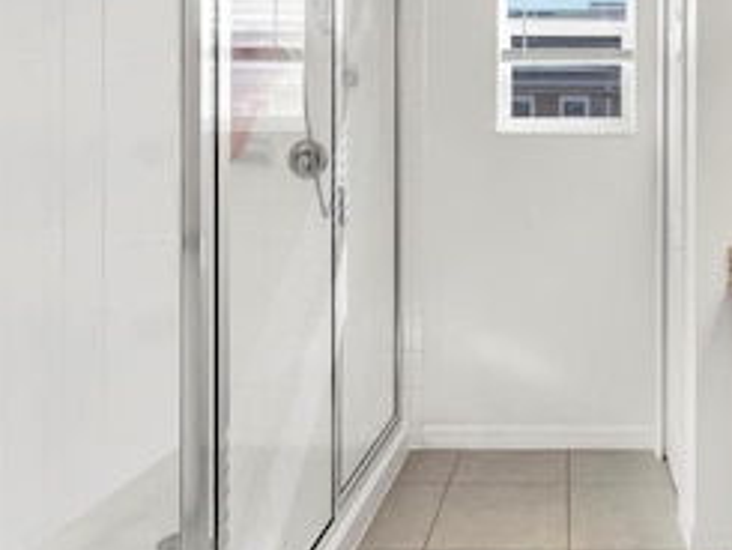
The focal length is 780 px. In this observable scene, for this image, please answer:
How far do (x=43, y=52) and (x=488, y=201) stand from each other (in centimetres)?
192

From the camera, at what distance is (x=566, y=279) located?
3159mm

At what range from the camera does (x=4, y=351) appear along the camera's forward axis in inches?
67.9

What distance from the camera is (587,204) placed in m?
3.10

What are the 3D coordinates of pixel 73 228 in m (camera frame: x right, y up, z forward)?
(-0.52, 0.10, 1.66)

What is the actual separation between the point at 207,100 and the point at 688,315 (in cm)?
156

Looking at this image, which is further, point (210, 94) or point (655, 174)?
point (655, 174)

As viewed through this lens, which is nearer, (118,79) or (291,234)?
(118,79)

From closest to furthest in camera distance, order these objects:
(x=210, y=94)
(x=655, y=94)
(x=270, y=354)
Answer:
1. (x=210, y=94)
2. (x=270, y=354)
3. (x=655, y=94)

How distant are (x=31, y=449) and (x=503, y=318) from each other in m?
1.92

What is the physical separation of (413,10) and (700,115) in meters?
1.43

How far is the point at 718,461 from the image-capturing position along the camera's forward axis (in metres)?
2.26

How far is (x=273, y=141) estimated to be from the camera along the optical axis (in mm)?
1938

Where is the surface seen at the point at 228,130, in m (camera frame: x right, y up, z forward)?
(-0.25, 0.30, 1.65)

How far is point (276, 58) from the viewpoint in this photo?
1918 millimetres

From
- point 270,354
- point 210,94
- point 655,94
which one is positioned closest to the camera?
point 210,94

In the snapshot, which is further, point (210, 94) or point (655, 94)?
point (655, 94)

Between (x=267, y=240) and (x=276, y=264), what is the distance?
0.09 metres

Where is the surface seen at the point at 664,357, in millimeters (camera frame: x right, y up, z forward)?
(1199, -332, 2970)

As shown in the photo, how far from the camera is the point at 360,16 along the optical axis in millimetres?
2616

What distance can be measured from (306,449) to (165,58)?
1.13m

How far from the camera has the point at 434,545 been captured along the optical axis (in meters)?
2.55

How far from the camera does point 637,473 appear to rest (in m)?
2.92
